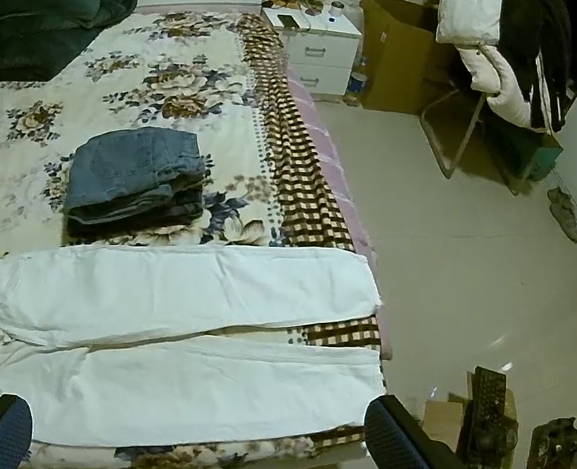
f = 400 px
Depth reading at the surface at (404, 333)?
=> roughly 1.62 metres
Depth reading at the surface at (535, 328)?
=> roughly 1.80 metres
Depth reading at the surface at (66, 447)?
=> roughly 0.63 metres
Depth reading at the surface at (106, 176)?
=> roughly 0.87 metres
